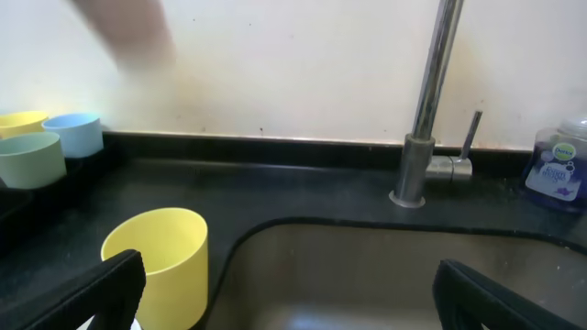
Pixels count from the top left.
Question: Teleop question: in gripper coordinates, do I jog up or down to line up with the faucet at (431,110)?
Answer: Down.

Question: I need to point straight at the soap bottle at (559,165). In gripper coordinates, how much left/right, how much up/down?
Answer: 13.4 inches to the right / 4.2 inches down.

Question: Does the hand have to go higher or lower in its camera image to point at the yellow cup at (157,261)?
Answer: Down.

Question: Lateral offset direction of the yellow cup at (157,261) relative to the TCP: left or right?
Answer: Left.

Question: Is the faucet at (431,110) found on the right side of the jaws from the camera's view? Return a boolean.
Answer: True

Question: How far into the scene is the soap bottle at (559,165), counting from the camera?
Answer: 15.2 inches.

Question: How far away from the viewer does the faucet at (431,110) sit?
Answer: 14.1 inches.

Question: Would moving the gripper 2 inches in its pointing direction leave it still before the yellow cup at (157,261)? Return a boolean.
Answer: True

